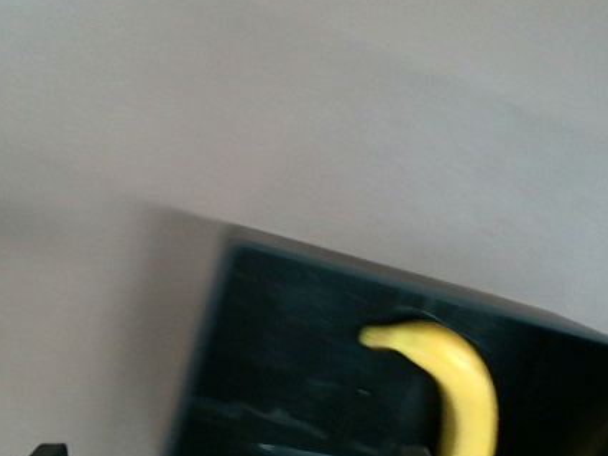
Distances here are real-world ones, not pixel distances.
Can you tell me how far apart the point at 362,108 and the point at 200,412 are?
0.271 metres

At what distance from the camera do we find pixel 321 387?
18.02 inches

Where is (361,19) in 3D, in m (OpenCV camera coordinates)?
(0.040, -0.148, 0.410)

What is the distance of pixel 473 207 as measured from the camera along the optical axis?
17.89 inches

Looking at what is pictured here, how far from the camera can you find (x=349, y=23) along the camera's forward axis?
409 millimetres

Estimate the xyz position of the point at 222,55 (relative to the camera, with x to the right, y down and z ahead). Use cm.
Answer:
(-5.8, -12.0, 39.6)

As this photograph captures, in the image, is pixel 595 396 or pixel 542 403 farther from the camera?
pixel 542 403

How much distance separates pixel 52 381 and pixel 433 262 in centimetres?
31.7

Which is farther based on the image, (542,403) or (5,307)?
(542,403)

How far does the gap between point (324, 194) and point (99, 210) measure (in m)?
0.167

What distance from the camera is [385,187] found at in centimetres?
43.7

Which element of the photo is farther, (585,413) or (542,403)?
(542,403)

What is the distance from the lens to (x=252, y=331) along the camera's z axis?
1.435 ft

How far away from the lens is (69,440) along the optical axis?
427mm

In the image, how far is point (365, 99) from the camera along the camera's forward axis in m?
0.421

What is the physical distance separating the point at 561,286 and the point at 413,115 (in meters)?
0.199

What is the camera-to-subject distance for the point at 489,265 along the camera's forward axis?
46.7cm

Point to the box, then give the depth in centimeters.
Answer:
(292, 390), 45.3 centimeters
